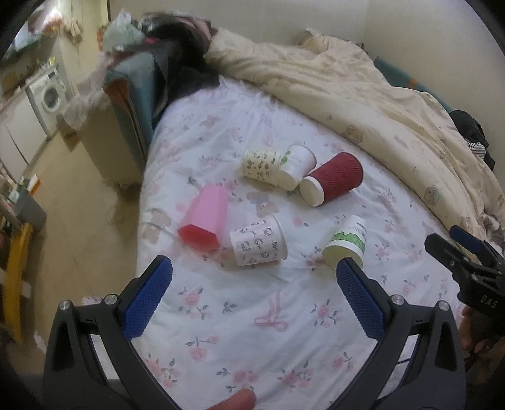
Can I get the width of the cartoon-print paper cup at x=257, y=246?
About 7.1 cm.
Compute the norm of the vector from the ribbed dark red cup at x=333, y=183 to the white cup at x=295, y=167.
About 7.7 cm.
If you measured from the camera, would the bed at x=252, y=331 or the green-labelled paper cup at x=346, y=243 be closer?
The bed.
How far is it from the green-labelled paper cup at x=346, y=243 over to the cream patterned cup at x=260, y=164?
About 20.0 cm.
